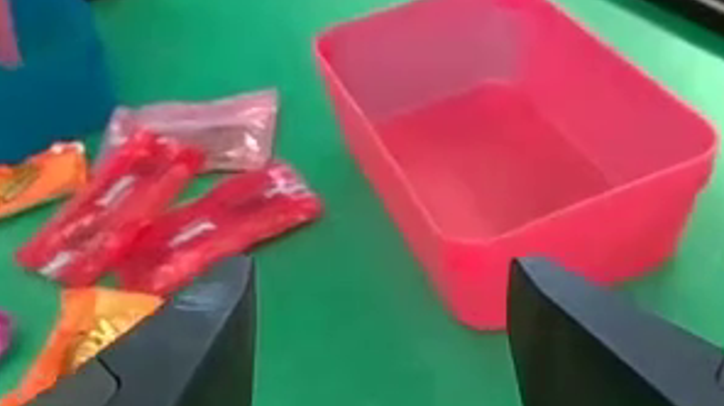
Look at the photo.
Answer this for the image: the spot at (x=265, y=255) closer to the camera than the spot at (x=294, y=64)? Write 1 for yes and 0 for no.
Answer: 1
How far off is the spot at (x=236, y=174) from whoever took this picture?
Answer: 449 millimeters
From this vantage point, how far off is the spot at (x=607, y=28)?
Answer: 511 millimeters
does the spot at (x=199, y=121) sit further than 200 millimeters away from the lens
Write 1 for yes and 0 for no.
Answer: 1
